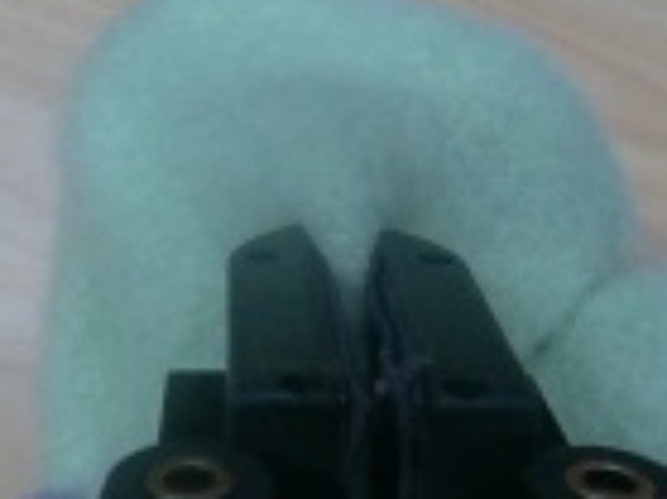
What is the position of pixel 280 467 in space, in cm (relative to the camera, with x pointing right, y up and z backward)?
(-0.4, -1.6, -7.7)

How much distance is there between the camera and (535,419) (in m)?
0.077

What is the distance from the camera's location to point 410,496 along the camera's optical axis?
0.077 meters

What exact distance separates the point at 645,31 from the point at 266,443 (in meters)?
0.175

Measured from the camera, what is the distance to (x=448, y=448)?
0.249 ft

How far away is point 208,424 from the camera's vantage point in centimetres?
8.4

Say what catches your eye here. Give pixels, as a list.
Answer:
- light green mitten [314, 131]

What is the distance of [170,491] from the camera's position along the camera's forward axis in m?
0.068

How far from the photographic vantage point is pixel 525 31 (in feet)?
0.738

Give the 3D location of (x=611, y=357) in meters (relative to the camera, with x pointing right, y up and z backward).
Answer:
(0.044, -0.017, -0.171)

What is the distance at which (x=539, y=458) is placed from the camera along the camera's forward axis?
75 mm

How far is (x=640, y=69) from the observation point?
221 millimetres
